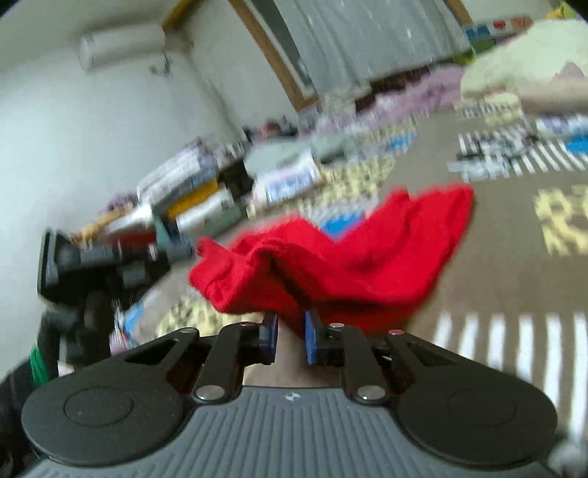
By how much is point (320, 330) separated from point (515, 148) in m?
0.528

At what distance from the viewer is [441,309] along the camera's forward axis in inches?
8.14

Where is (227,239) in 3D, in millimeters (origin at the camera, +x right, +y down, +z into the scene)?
(-177, -25, 758)

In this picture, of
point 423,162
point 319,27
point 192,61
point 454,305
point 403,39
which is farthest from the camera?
point 192,61

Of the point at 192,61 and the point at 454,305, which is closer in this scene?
the point at 454,305

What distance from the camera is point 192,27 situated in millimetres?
1906

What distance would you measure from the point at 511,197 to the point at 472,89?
93.8 centimetres

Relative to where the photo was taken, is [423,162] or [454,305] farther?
[423,162]

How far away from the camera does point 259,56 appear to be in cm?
186.0

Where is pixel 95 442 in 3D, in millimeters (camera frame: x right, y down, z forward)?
(-37, 37, 31)

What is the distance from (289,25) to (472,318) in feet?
7.072

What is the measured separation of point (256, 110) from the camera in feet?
7.278

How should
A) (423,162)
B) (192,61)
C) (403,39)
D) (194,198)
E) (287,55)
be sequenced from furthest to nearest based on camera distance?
(192,61), (287,55), (403,39), (194,198), (423,162)

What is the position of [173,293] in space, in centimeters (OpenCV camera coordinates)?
(-27.1, 10.5, 58.6)

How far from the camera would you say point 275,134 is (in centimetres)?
205.2

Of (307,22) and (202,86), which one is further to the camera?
(202,86)

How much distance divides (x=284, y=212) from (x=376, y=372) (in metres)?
0.644

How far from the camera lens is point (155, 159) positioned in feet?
6.136

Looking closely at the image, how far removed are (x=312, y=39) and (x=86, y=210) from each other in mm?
1956

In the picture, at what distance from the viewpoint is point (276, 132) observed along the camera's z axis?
2.065m

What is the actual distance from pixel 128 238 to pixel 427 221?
75.7 centimetres

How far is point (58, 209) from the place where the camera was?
1.315m

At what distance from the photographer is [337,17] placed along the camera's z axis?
1.314 metres
